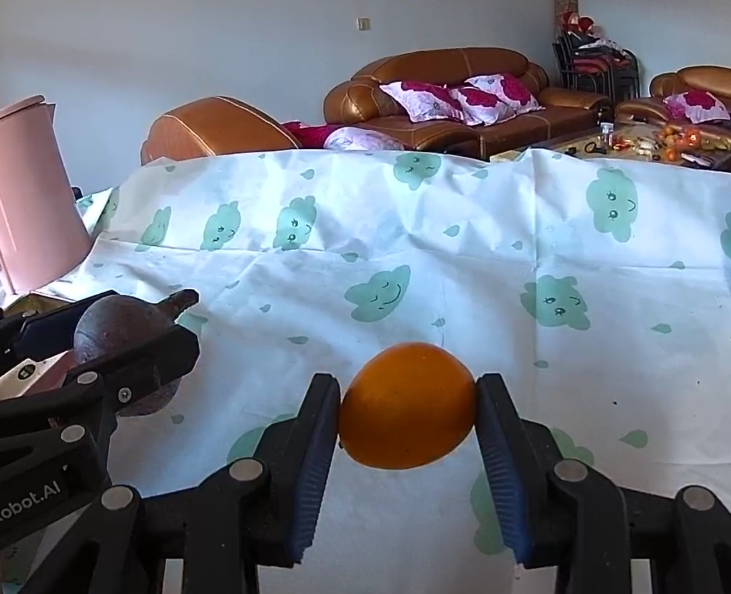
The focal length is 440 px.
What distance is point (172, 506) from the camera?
7.2 cm

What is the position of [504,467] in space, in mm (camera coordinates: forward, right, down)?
(84, 28, 36)

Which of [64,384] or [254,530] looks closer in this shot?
[254,530]

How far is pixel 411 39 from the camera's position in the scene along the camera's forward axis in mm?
2831

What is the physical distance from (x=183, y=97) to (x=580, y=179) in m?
2.44

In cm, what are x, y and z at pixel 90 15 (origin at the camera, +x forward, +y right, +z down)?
(164.8, -152.3, -145.3)

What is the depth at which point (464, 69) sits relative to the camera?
284.1cm

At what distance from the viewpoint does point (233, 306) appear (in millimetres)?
322

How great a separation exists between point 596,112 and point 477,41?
1.16 meters

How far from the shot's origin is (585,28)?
320.7 centimetres

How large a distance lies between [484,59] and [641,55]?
1742 mm

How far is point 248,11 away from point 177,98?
0.67m

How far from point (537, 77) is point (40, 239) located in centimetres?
376.0

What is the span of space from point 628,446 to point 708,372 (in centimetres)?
8.0

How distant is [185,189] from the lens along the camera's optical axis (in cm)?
47.3

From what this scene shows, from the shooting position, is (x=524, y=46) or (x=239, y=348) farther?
(x=524, y=46)

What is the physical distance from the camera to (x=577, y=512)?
0.06m

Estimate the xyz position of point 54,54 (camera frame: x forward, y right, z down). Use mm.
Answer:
(1626, -1685, -1229)

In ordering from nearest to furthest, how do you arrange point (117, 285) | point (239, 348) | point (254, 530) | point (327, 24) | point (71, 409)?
1. point (254, 530)
2. point (71, 409)
3. point (239, 348)
4. point (117, 285)
5. point (327, 24)

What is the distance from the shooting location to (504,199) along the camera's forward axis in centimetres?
33.9

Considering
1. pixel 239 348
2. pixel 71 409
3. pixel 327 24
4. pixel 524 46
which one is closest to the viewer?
pixel 71 409

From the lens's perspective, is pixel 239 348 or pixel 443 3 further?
pixel 443 3

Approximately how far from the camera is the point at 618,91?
3140 mm
